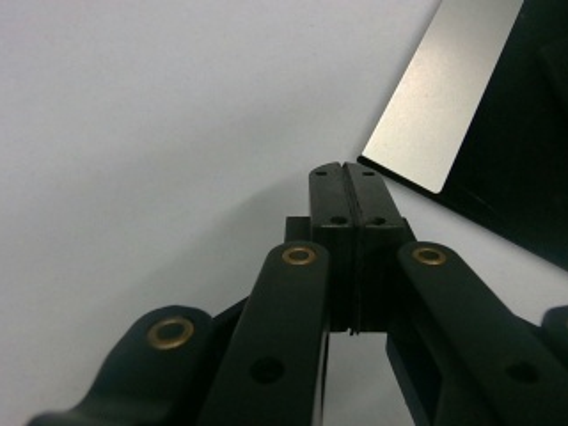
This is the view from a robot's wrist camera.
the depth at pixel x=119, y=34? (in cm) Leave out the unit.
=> 14.0
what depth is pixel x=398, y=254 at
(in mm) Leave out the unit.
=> 77
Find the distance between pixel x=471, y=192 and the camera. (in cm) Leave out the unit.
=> 12.9
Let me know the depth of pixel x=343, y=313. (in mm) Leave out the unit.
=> 86
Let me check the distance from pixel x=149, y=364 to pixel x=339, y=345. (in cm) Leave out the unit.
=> 7.2
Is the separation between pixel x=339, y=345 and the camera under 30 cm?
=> yes
